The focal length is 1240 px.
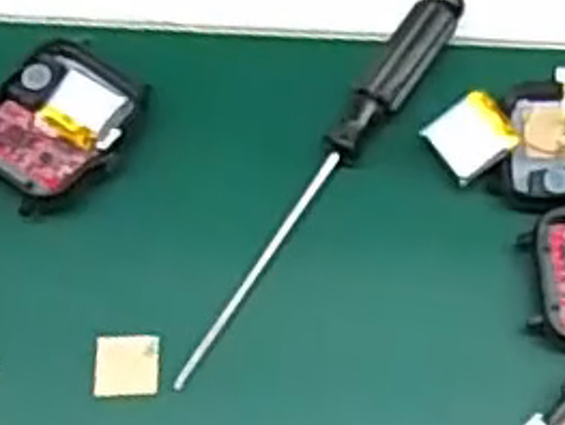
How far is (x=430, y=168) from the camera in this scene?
1.102 ft

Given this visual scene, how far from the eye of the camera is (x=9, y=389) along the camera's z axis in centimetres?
32.5

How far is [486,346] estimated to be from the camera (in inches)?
12.61

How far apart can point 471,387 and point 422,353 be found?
0.61 inches

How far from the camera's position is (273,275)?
330mm

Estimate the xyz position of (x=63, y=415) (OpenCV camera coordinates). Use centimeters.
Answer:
(-5.4, 5.0, 32.2)

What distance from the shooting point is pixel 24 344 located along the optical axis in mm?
328

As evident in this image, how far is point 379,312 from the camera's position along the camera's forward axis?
325 mm

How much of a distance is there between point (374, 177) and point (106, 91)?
0.078 m

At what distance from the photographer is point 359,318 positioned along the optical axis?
32.5 centimetres

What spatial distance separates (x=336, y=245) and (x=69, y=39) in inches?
3.75

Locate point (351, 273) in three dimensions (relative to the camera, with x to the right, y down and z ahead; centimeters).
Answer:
(1.8, 1.6, 32.9)

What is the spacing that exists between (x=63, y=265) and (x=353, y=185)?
0.078m

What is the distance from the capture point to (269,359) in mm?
323

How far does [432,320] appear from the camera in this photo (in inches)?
12.74

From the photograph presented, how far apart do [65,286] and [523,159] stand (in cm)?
12.6

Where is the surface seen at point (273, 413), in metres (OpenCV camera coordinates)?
(-0.002, 0.050, 0.317)

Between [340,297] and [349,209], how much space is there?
25 mm
